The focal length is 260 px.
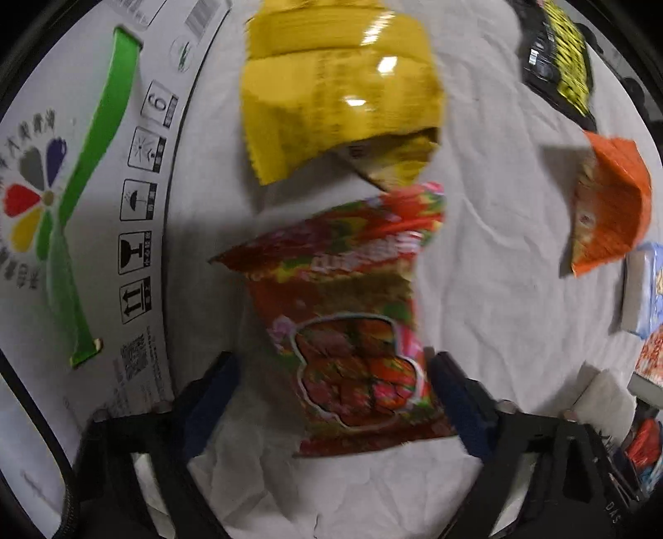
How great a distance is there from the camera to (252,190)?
88mm

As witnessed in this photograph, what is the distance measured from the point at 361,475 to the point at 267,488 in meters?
0.058

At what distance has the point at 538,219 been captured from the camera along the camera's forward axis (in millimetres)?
72

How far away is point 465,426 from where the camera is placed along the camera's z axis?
6.4 centimetres

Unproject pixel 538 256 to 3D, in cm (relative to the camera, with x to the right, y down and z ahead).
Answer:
(8.1, -1.0, 7.5)

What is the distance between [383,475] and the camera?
10.2cm

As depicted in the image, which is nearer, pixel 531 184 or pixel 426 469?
pixel 531 184

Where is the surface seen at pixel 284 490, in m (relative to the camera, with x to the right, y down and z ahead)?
(-0.028, 0.121, 0.108)

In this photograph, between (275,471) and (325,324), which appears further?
(275,471)

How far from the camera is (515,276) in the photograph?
0.078 m

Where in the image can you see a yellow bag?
(336, 83)

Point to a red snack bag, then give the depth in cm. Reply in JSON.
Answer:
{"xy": [352, 324], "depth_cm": 8.3}

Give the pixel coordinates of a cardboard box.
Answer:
(91,207)

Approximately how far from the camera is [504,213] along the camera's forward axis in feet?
0.242

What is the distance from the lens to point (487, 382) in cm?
8.9

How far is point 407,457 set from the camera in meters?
0.101

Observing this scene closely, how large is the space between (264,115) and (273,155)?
0.047 ft

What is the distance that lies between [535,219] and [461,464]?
0.129 metres

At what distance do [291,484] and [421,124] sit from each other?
175 mm

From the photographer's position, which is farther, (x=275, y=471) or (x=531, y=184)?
(x=275, y=471)
